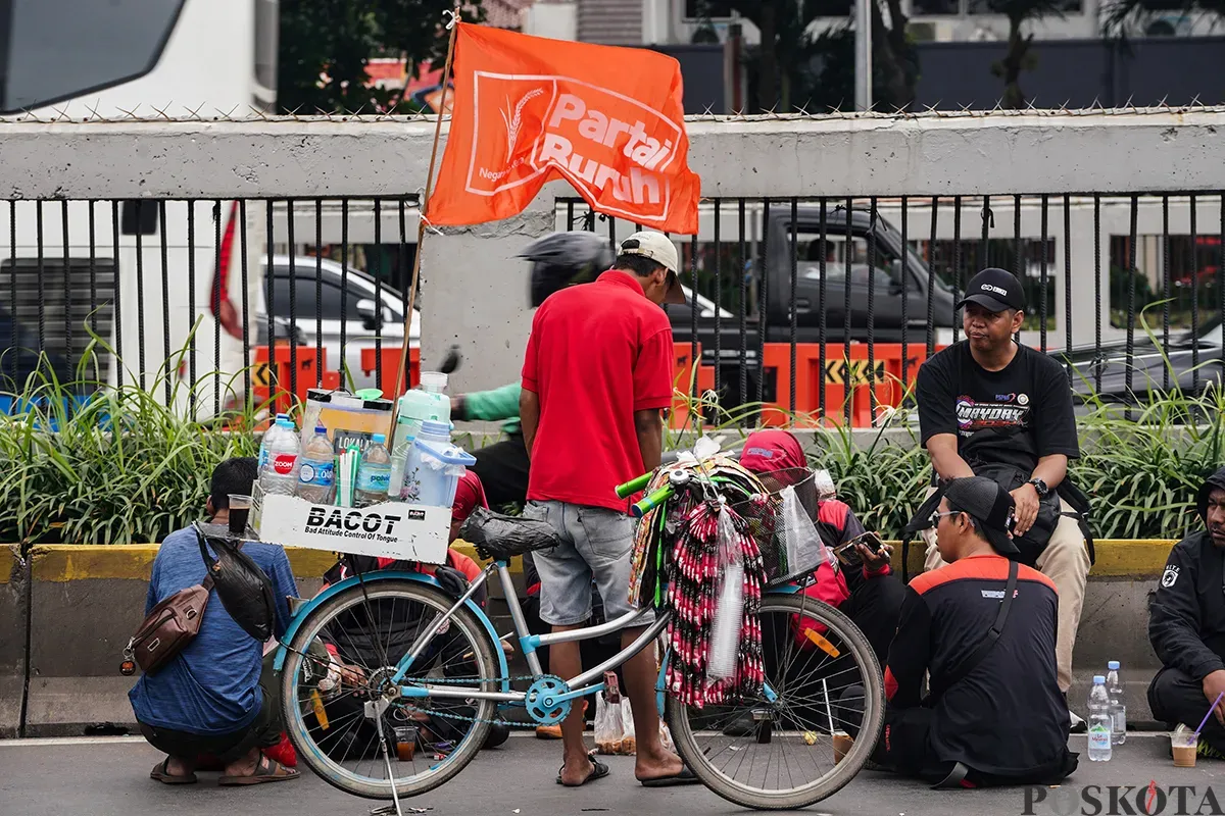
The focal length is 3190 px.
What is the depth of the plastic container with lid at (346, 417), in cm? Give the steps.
Opposite edges: (302, 420), (391, 420)
Actual size ≈ 30.4 cm
Size in the image = 391 - 302 = 89 px
Distance from the camera = focal length × actual size / size in the image = 3190 × 30.4 / 89 = 1089.6 cm
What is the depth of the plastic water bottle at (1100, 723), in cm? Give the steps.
Opposite edges: (1100, 675), (1100, 761)
Actual size ≈ 35.4 cm
Size in the image = 761 - 675 = 86 px
Distance from the camera = focal length × actual size / size in the image = 3190 × 35.4 / 86 = 1313.1 cm
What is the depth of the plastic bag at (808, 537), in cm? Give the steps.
Opposite edges: (778, 491), (812, 569)
Actual size ≈ 29.3 cm
Size in the image = √((812 - 778)² + (569 - 491)²) = 85 px
Distance from the camera = focal length × actual size / size in the image = 3190 × 29.3 / 85 = 1099.6 cm
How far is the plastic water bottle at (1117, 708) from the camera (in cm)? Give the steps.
Opposite edges: (1113, 660), (1120, 745)
Actual size ≈ 36.1 cm
Size in the image = √((1120 - 1113)² + (745 - 660)²) = 85 px
Distance from the camera = focal length × actual size / size in the image = 3190 × 36.1 / 85 = 1354.8 cm
